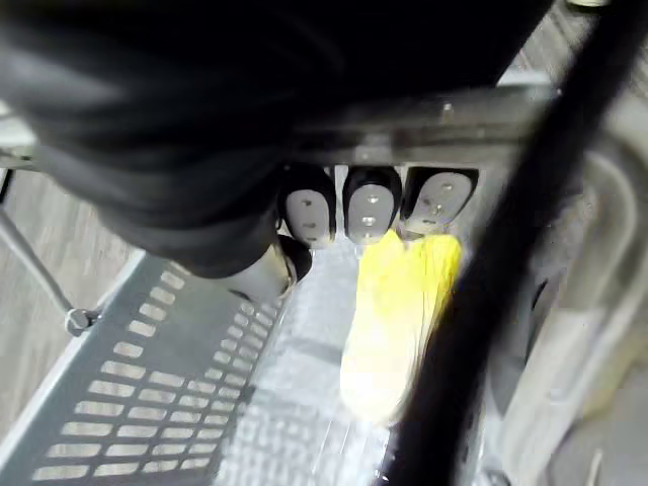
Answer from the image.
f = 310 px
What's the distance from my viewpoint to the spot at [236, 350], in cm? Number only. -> 29.2
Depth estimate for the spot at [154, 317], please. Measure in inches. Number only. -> 9.0
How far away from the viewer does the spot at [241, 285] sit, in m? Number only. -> 0.103
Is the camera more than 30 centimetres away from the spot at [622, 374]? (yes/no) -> No.
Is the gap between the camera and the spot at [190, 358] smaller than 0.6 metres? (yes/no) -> Yes.
